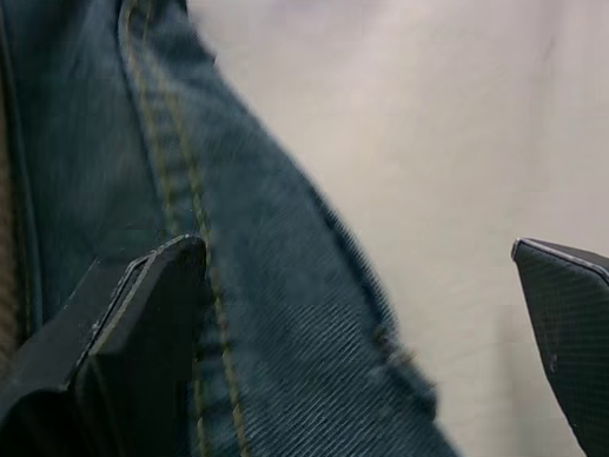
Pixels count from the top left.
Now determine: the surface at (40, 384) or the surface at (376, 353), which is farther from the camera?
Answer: My answer is the surface at (376, 353).
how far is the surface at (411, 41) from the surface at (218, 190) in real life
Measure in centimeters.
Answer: Just about 17.1 cm.
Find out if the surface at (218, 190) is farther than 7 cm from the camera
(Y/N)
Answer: Y
